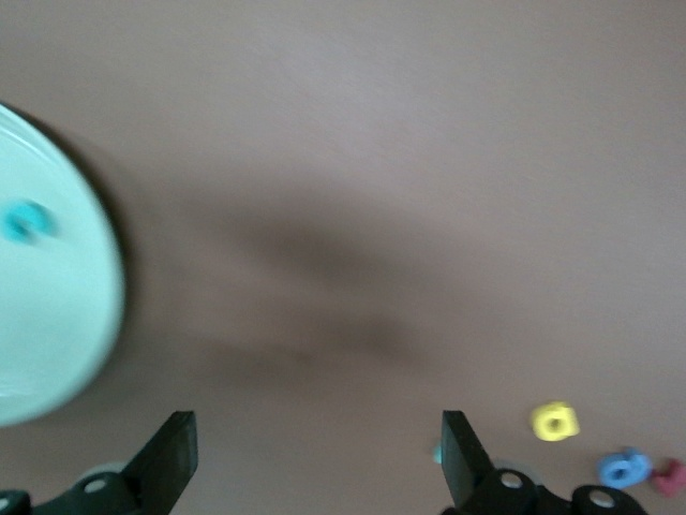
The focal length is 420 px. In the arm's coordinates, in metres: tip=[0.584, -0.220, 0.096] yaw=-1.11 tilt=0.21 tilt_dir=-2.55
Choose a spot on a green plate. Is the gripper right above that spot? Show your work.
Green plate: pixel (54, 322)
Spot straight below the gripper: (325, 314)
Offset right in the picture ≈ -0.165 m
Offset up in the picture ≈ 0.002 m
Picture right, in the arm's axes = (cos(yaw), sin(yaw)) = (cos(-1.11), sin(-1.11)) = (0.445, -0.896)
Picture up, in the arm's axes = (-sin(yaw), cos(yaw)) = (0.896, 0.445)
Move = offset right · picture right + offset up · picture up = -0.165 · (0.445, -0.896) + 0.002 · (0.896, 0.445) = (-0.072, 0.149) m
Target = tip + move = (0.584, -0.220) + (-0.072, 0.149) = (0.512, -0.071) m
Distance to move = √((-0.072)² + 0.149²) = 0.165 m
Lined up (within 0.02 m)? 0.165 ≥ 0.02, so no
